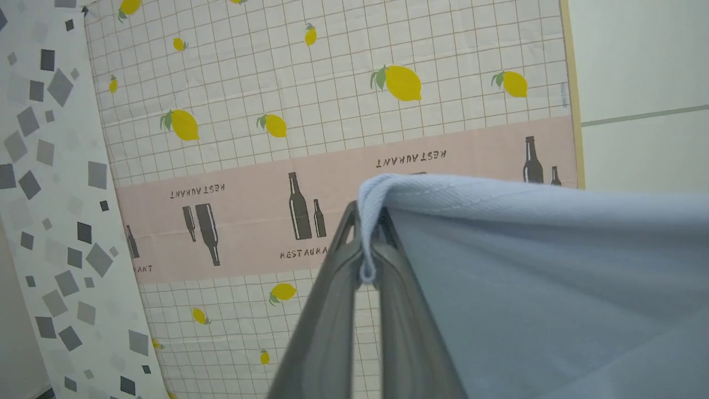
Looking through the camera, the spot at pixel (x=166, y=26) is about 69 cm away.
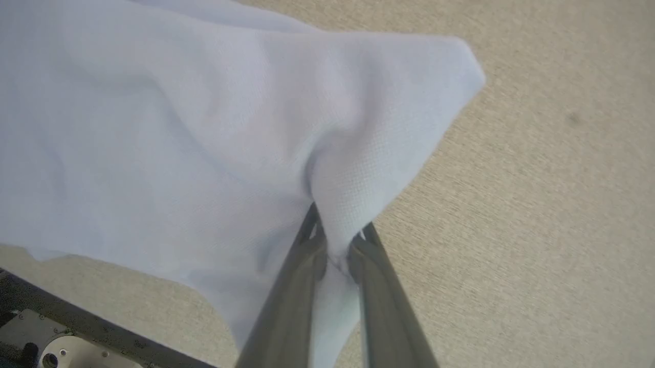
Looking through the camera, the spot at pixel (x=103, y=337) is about 16 cm away.
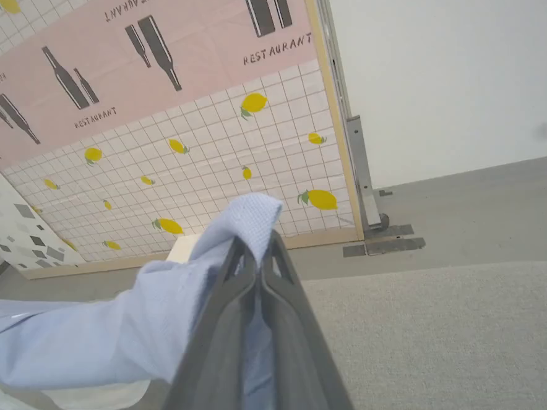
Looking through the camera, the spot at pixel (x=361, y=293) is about 49 cm away.
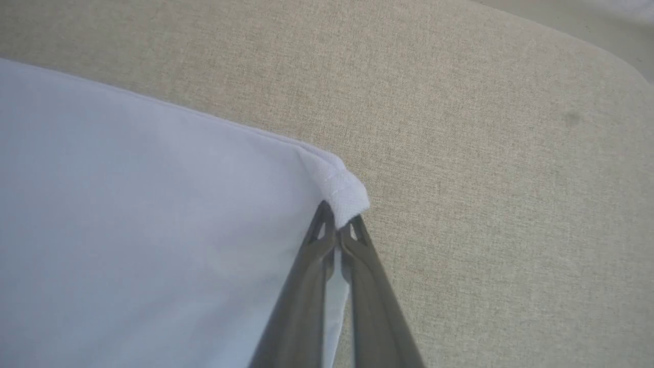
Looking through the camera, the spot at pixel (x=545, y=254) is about 17 cm away.
